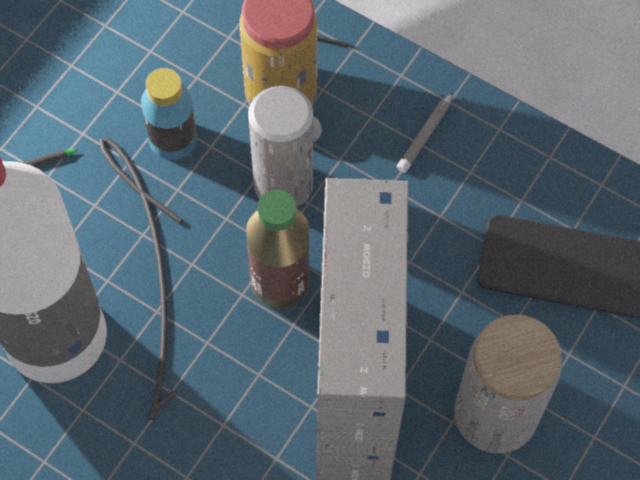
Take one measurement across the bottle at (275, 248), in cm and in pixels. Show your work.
True size ≈ 5.0 cm
Opposite edges: (248, 251), (309, 246)
Size in the image = √((309 - 248)² + (251 - 246)²) = 61 px
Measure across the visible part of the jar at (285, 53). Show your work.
True size ≈ 6.4 cm
Opposite edges: (242, 53), (316, 53)
Size in the image = 316 - 242 = 74 px
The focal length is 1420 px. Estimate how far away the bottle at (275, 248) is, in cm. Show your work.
Depth = focal length · true size / size in the image = 1420 · 5.0 / 61 = 116.4 cm
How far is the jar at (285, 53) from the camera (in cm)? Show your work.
Depth = focal length · true size / size in the image = 1420 · 6.4 / 74 = 122.8 cm
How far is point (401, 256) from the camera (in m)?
1.019
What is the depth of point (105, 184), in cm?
128.5
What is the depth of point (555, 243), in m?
1.254
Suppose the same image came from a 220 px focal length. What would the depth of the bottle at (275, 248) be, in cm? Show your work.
Depth = focal length · true size / size in the image = 220 · 5.0 / 61 = 18.0 cm
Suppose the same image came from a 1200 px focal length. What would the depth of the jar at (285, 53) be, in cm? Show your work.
Depth = focal length · true size / size in the image = 1200 · 6.4 / 74 = 103.8 cm
